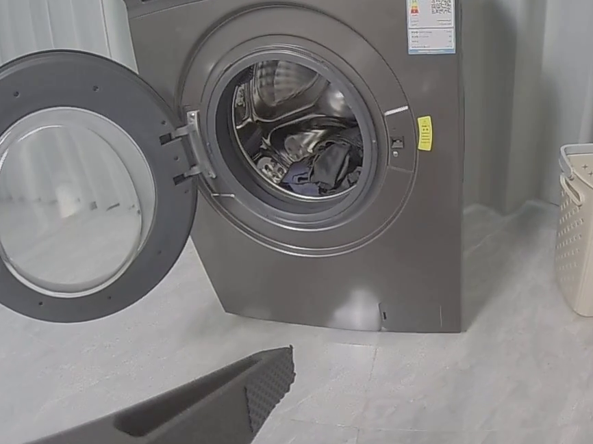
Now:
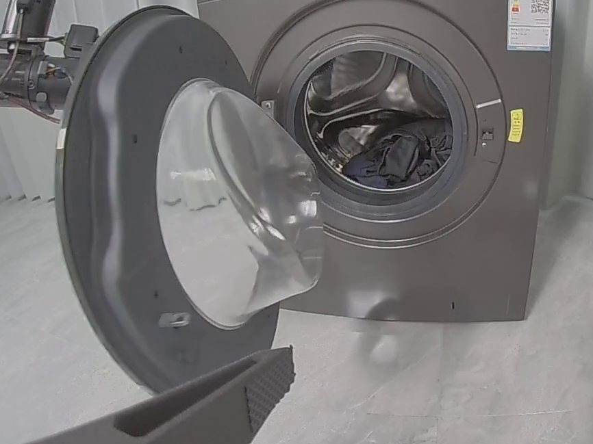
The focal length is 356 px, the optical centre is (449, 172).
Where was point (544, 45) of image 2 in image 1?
[447, 47]
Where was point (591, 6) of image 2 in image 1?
[548, 5]
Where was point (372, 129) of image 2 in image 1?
[320, 134]
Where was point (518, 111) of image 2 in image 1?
[425, 118]
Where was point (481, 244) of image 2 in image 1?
[404, 255]
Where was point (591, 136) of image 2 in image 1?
[552, 140]
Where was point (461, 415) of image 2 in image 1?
[382, 428]
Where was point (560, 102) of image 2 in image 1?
[515, 105]
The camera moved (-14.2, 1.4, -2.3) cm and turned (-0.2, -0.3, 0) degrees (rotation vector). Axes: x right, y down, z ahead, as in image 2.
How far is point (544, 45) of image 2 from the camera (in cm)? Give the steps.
Match in image 1: (447, 47)
Lens distortion: too large to triangulate
Depth by eye ≈ 51.6 cm
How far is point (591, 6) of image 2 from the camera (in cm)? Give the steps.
Match in image 1: (548, 5)
Lens distortion: too large to triangulate
Depth by eye ≈ 101.4 cm
